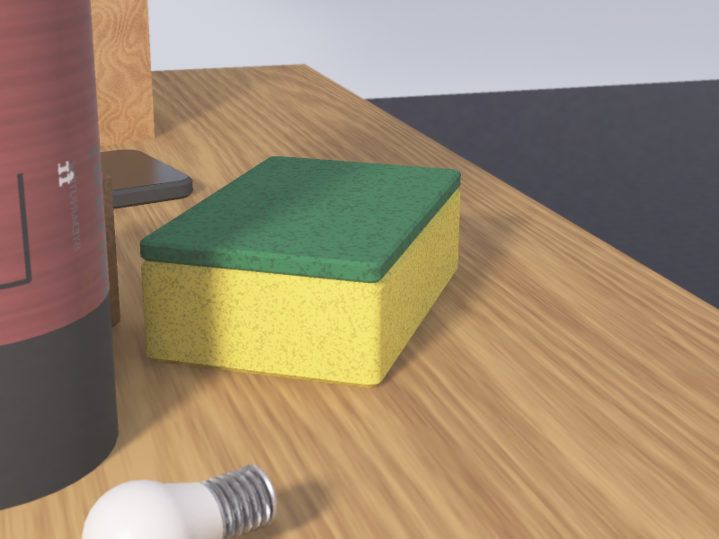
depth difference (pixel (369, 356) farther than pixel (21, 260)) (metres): 0.073
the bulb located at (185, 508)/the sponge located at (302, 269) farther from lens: sponge
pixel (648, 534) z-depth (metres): 0.269
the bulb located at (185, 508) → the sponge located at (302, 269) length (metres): 0.106
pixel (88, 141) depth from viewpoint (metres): 0.278
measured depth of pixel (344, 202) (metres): 0.386
